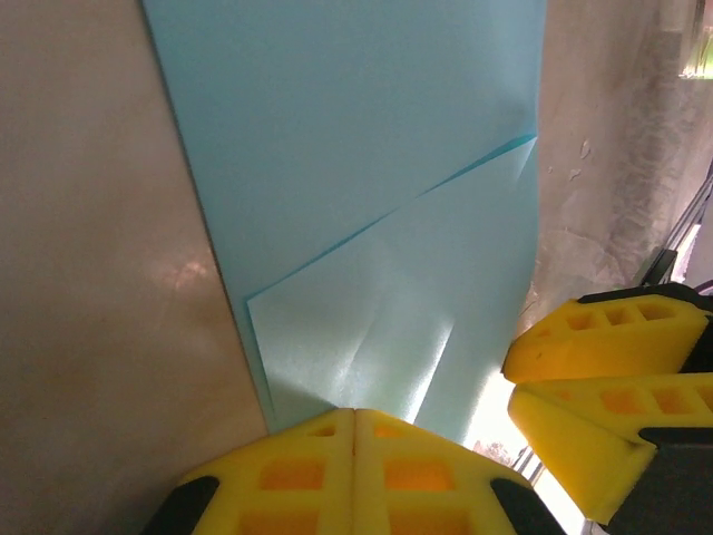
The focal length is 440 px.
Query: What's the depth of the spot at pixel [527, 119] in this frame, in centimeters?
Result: 12 cm
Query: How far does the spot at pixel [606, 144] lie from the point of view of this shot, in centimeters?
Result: 17 cm
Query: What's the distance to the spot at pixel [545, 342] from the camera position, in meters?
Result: 0.15 m
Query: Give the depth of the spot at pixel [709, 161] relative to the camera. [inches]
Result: 18 in
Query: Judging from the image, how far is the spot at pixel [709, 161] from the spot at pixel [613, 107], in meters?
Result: 0.39 m
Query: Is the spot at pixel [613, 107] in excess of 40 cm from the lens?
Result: nope
